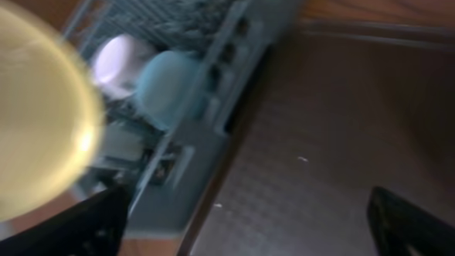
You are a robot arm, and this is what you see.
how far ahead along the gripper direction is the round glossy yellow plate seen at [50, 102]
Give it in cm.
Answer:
That'd be 12.5 cm.
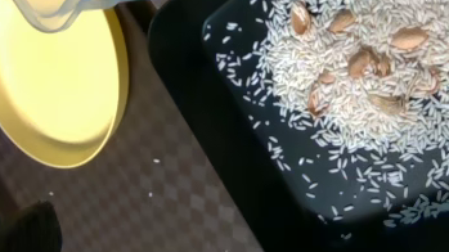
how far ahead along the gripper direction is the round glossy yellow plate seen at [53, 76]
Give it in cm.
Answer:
That'd be 25.0 cm.
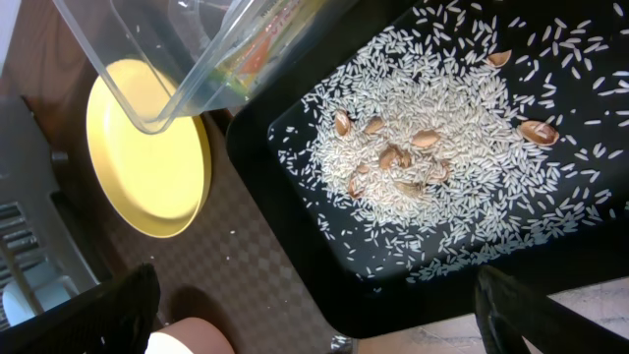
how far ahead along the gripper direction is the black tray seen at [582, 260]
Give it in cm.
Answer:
That'd be 6.9 cm.
